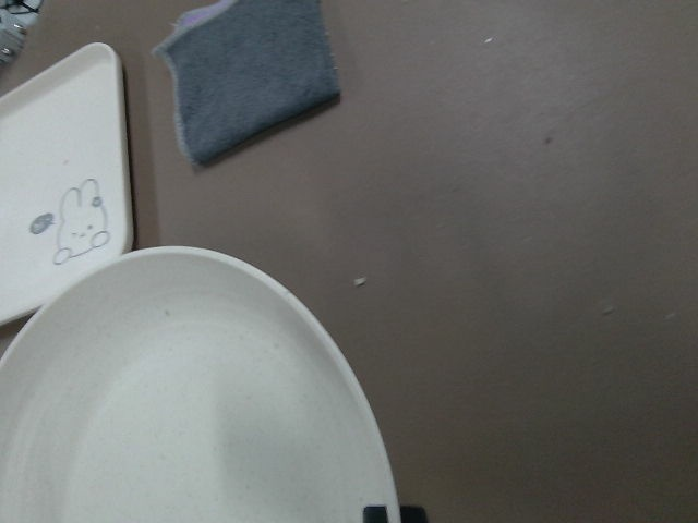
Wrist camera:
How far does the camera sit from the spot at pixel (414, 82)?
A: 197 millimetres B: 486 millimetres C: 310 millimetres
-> C
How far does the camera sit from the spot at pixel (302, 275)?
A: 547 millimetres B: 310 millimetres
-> B
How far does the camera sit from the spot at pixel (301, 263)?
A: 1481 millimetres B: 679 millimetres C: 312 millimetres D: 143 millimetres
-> C
